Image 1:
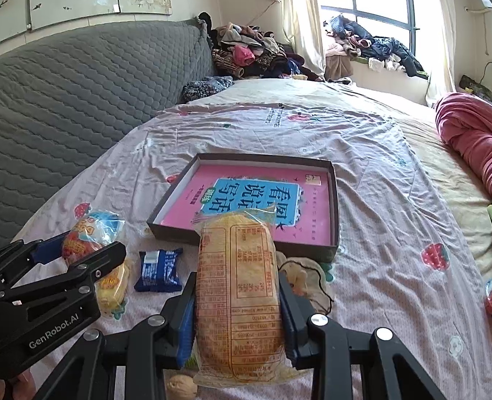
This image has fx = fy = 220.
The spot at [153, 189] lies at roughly 18.6 inches from the camera.
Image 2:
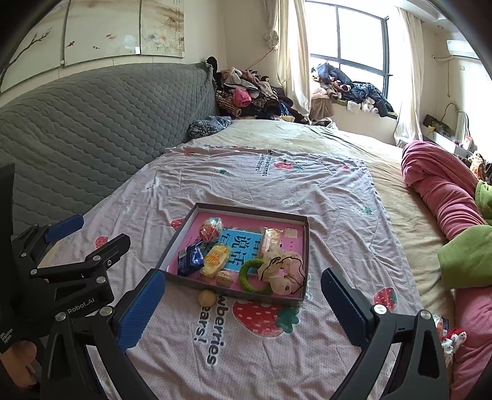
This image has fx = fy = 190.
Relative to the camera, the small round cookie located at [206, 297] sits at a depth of 12.9 inches.
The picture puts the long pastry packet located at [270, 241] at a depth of 16.1 inches.
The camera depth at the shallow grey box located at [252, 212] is 19.7 inches.
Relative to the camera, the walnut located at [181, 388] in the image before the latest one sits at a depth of 6.0 inches.
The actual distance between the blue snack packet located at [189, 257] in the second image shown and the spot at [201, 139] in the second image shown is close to 37.3 inches.
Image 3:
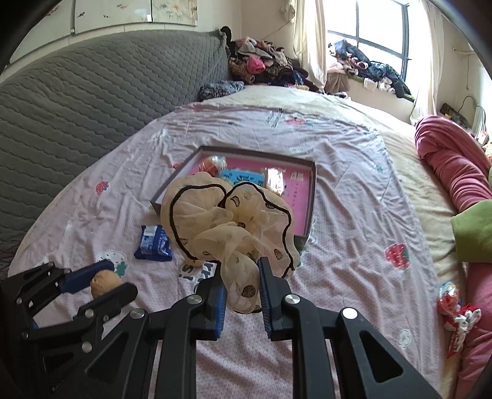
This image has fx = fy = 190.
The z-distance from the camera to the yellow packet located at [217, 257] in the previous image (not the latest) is 15.1 inches.
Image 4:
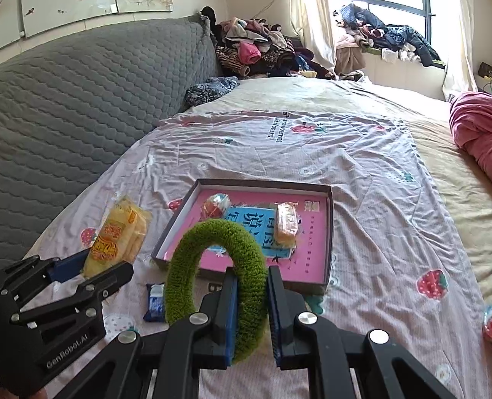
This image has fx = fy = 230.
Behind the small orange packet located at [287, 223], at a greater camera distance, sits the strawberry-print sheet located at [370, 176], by 3.9 inches.
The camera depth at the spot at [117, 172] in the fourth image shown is 26.8 inches.
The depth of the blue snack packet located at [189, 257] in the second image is 14.5 inches.
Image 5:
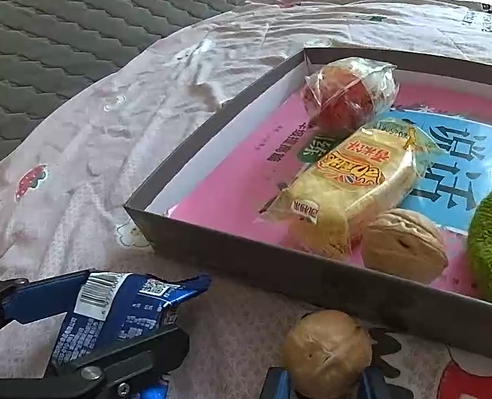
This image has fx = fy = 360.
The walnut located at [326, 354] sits 4.3 inches from the camera.
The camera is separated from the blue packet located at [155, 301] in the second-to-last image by 13.0 inches.
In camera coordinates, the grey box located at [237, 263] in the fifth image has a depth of 6.3 inches.
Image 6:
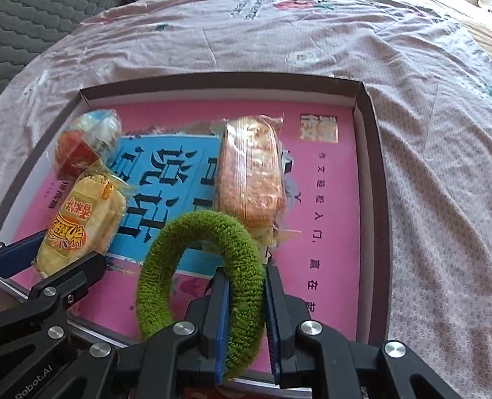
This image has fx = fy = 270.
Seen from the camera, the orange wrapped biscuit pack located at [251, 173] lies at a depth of 6.3 inches.
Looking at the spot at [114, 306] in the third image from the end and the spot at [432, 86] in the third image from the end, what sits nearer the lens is the spot at [114, 306] in the third image from the end.
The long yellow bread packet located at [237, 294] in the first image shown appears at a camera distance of 3.5 inches.
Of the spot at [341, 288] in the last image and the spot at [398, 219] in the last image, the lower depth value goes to the spot at [341, 288] in the last image.
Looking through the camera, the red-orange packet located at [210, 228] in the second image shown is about 16.5 inches away.
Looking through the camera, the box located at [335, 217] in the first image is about 13.3 inches away.
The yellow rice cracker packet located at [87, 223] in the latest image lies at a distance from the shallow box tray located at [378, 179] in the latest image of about 7.3 inches.
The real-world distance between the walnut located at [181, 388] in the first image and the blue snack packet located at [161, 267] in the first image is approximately 6.9 inches.
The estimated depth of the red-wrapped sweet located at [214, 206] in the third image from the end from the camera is 17.3 inches.
